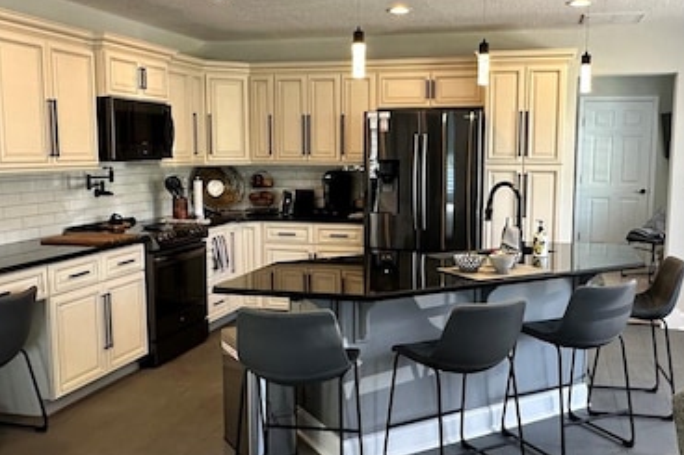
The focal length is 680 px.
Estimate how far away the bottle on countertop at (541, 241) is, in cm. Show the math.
Endpoints: (544, 221), (539, 257)
True span ≈ 19.9 cm
Span in the image = √((544 − 539)² + (257 − 221)²) = 36 px
Depth = focal length × true span / span in the image = 680 × 19.9 / 36 = 375.9 cm
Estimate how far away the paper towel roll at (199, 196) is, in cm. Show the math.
Endpoints: (197, 177), (198, 220)
True span ≈ 35.7 cm
Span in the image = √((198 − 197)² + (220 − 177)²) = 43 px
Depth = focal length × true span / span in the image = 680 × 35.7 / 43 = 564.6 cm
